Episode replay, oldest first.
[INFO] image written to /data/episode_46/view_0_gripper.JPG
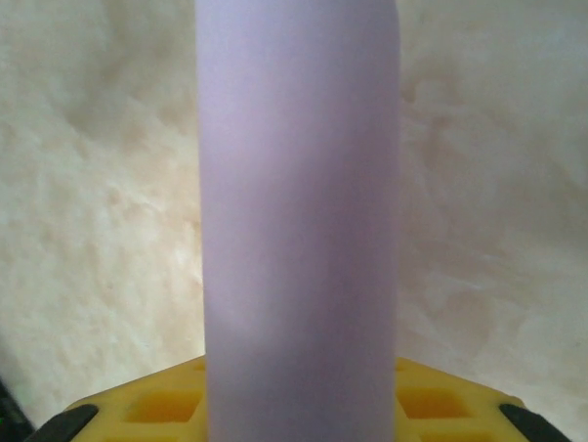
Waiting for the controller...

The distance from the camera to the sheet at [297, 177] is 5 centimetres.
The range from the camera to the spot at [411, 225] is 16 centimetres.
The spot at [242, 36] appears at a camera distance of 5 centimetres.
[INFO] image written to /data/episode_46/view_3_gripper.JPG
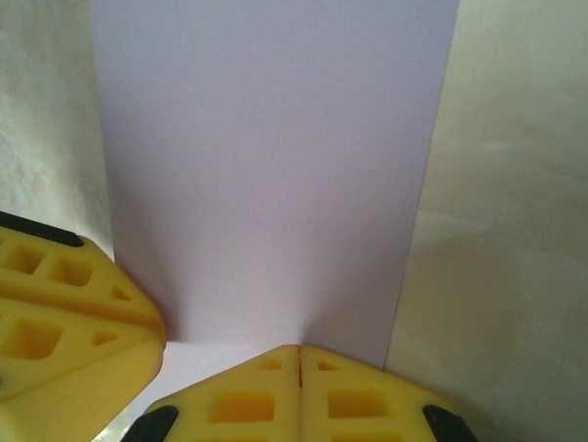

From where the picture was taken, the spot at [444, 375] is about 7 centimetres away.
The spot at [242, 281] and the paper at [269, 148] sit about 4 centimetres from each other.
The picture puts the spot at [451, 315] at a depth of 7 centimetres.
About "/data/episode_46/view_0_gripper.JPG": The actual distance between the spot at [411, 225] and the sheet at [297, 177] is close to 13 centimetres.
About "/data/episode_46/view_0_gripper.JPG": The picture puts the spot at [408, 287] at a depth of 16 centimetres.
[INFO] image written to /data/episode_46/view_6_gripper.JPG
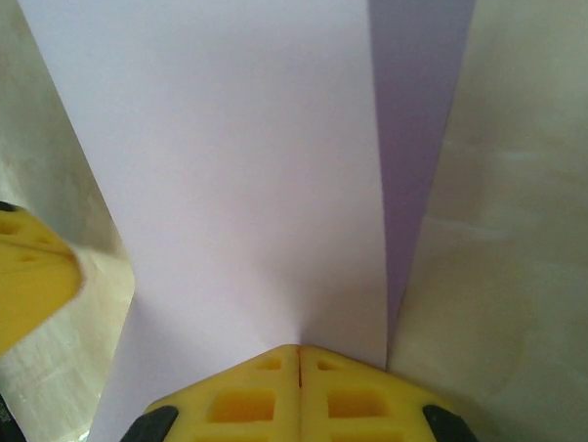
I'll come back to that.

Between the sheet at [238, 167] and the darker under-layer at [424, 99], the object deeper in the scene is the sheet.
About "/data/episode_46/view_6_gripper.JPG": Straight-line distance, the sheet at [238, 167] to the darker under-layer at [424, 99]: 5 centimetres.
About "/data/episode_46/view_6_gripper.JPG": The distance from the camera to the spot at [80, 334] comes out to 19 centimetres.
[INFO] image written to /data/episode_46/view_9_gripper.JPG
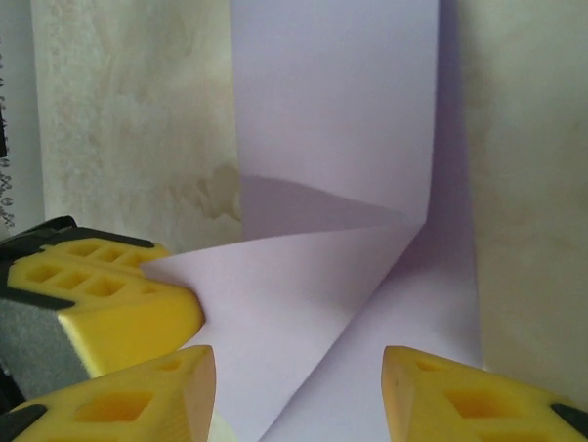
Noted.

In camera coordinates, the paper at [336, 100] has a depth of 12 centimetres.
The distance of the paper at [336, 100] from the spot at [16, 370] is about 13 centimetres.
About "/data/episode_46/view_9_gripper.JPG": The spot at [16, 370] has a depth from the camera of 12 centimetres.
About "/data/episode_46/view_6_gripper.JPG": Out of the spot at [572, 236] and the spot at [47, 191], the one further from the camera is the spot at [47, 191].
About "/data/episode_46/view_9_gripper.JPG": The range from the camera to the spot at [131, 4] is 25 centimetres.
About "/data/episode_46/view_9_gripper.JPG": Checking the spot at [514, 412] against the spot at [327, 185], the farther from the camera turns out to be the spot at [327, 185].
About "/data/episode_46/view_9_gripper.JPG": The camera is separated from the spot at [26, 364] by 12 centimetres.
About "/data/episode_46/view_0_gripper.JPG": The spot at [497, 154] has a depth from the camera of 14 centimetres.
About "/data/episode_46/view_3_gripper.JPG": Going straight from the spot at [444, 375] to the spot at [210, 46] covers 9 centimetres.
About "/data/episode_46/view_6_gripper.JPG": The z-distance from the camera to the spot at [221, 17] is 9 centimetres.
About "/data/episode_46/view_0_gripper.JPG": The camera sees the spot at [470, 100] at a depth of 15 centimetres.
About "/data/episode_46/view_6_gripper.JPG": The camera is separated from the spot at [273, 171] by 9 centimetres.
